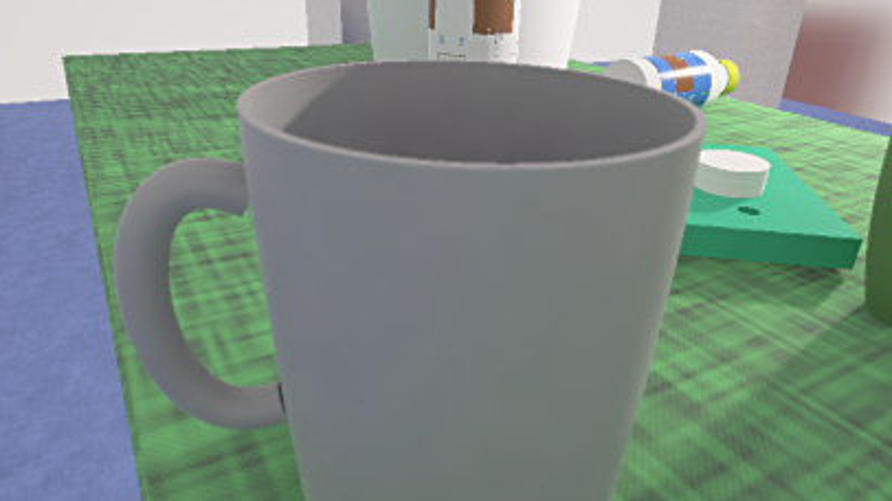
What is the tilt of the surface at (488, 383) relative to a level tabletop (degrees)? 88 deg
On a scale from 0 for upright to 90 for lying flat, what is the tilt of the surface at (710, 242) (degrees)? 0 deg
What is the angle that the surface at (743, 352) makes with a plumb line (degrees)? 90 deg
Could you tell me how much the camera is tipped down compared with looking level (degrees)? 26 deg
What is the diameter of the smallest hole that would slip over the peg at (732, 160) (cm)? 3.5 cm
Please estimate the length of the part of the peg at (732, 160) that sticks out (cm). 1.3 cm
